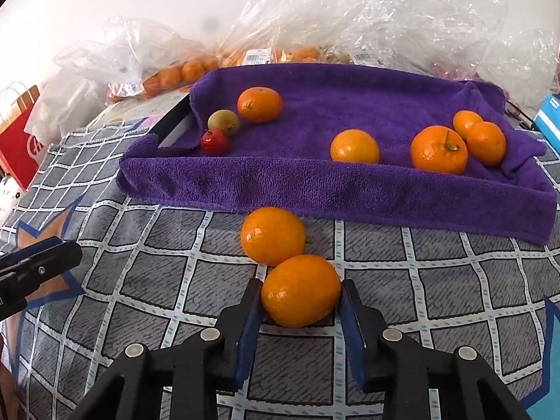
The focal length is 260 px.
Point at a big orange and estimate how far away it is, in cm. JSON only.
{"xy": [302, 290], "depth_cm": 9.9}
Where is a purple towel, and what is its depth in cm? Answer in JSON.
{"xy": [279, 162], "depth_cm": 13.5}
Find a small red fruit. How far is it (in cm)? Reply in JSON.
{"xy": [214, 144], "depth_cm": 18.6}
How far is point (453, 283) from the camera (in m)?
0.12
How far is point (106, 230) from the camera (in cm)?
15.3
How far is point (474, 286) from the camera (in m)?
0.12
